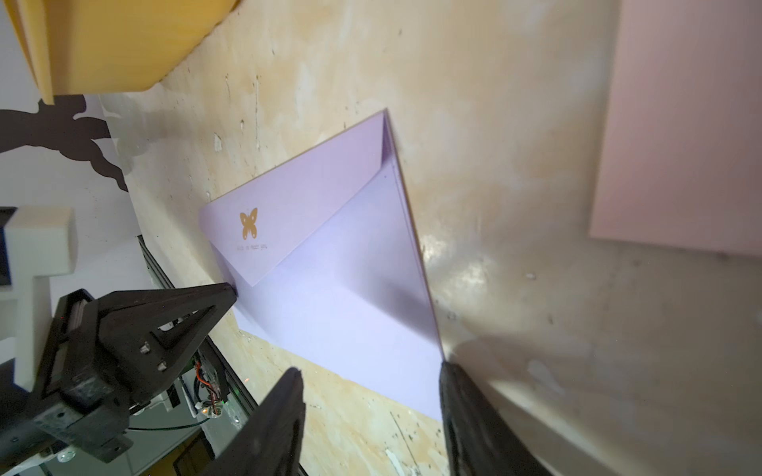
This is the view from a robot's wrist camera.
Would someone who claims the pink envelope at 680,123 lies left of the image centre be mistaken?
=> Yes.
In which direction, leftward or rightward from the camera, would a sideways sweep of the pink envelope at 680,123 bring it into contact with the lilac envelope at 351,296?
=> Leftward.
Pushing a blind up over this picture from the bottom, which disappears first: the pink envelope at 680,123 or the lilac envelope at 351,296?
=> The lilac envelope.
